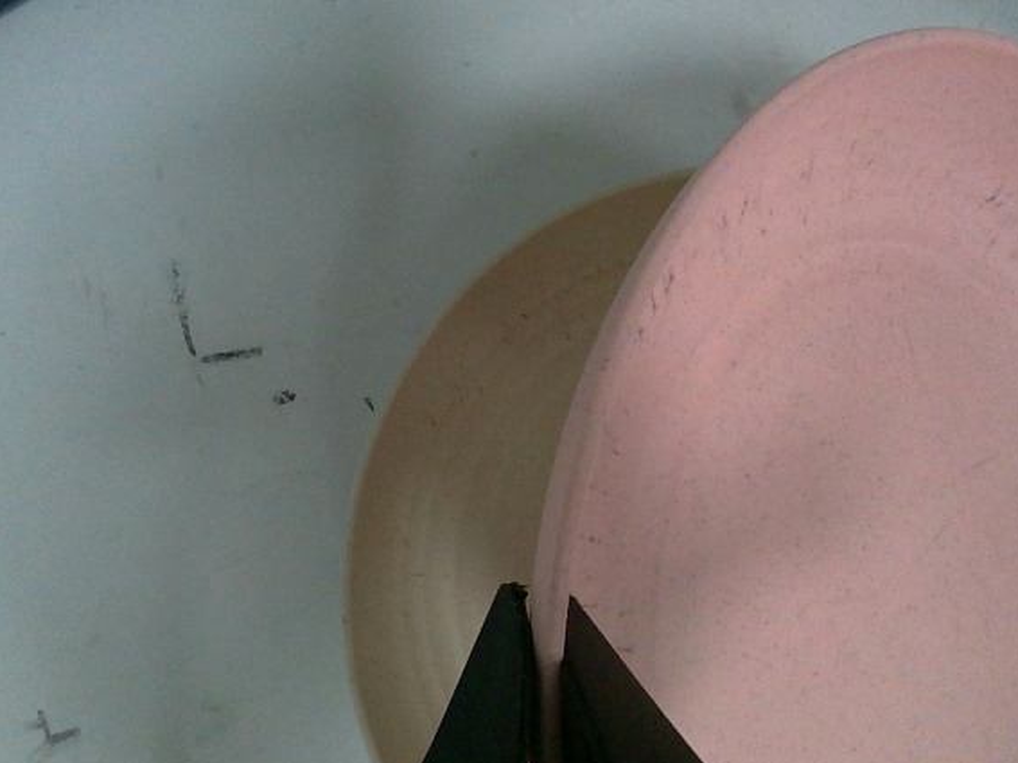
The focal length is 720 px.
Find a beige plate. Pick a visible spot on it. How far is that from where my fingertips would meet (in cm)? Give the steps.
Where the fingertips would meet: at (516, 592), depth: about 10.2 cm
Beige plate: at (455, 521), depth: about 18.8 cm
Ahead = object depth - fingertip depth = 18.8 - 10.2 = 8.6 cm
Right of the fingertips: about -0.8 cm
Down from the fingertips: about 0.0 cm
Distance = sqrt(ahead^2 + right^2 + down^2) = sqrt(8.6^2 + (-0.8)^2 + 0.0^2) = 8.6 cm
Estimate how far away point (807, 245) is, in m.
0.137
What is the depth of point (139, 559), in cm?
18.9
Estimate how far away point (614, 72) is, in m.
0.223
